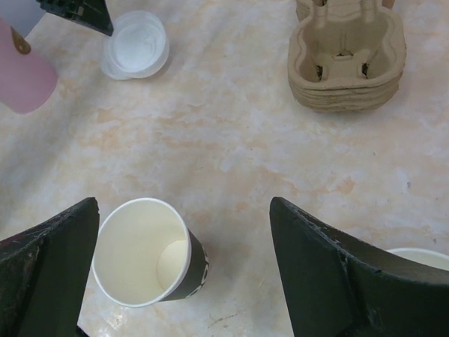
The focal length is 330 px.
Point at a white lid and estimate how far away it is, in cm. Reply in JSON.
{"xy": [136, 47], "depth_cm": 46.6}
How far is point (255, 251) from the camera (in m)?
0.341
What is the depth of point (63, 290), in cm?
10.6
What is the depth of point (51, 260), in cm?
9.6
